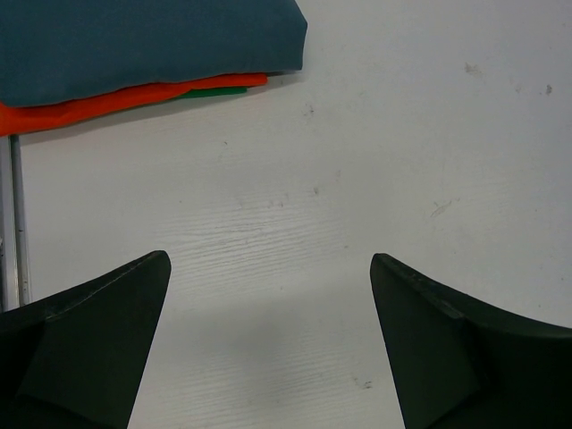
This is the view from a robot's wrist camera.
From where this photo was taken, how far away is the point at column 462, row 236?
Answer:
Estimated at 13.9 in.
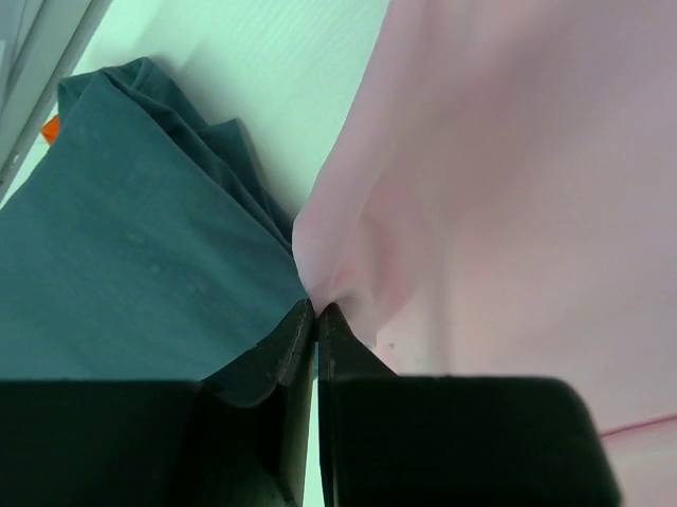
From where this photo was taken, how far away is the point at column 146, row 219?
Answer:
Estimated at 8.5 in.
